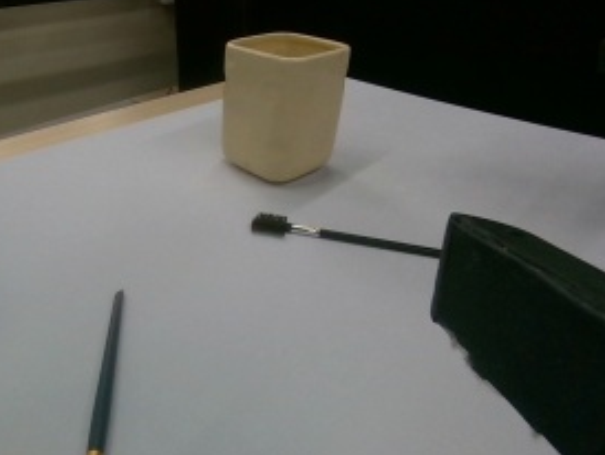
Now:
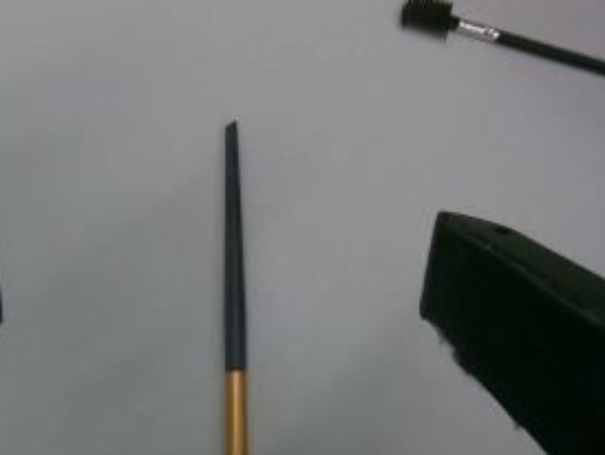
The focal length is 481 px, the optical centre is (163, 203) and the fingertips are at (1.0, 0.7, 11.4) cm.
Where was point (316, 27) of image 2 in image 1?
[190, 236]
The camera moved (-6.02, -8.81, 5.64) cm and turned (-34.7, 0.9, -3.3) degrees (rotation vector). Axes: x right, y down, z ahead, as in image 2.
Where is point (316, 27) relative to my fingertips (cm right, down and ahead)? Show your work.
Same point in image 1: (190, 236)
Lens distortion: small
With the camera's turn undone = (190, 236) rotated by (34.7, -0.9, 3.3) degrees = (193, -81)
Parallax in x = 193 - 316 = -123 px
Pixels from centre = 193 - 163 = 30 px
Depth = (focal length · move right - pixels from centre · move ahead) / parallax = (481 · (-6.02) - 30 · 5.64) / (-123) = (-2895.62 - 169.2) / (-123) = -3064.82 / (-123) = 24.9 cm
Right of the camera = (x - centre x) · depth / focal length = (316 - 163) · 24.9 / 481 = 7.9 cm
Down from the camera = (y - centre y) · depth / focal length = (27 - 203) · 24.9 / 481 = -9.1 cm
From the fingertips = (right, down, depth) - fingertips = (7.9, -9.1, 24.9) - (1.0, 0.7, 11.4) = (6.9, -9.8, 13.5) cm
Between the fingers? no
